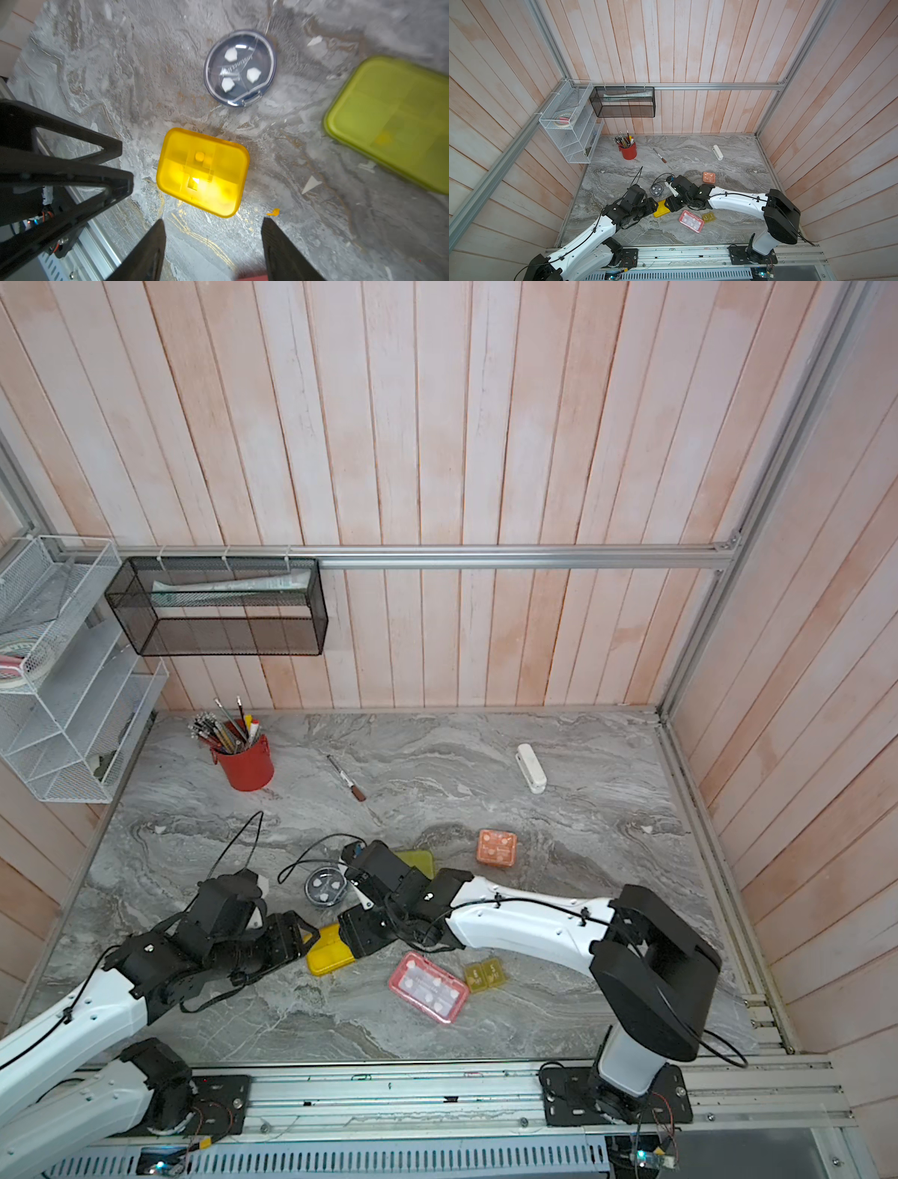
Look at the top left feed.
Q1. Does reaching the yellow pillbox near (203,171) mean moving the hand left or right?
A) left
B) right
A1. A

Q2. If the hand keeps moving straight where it points, how far until the fingertips are level with the yellow pillbox near (203,171)?
A) 14.1 cm
B) 6.6 cm
A2. B

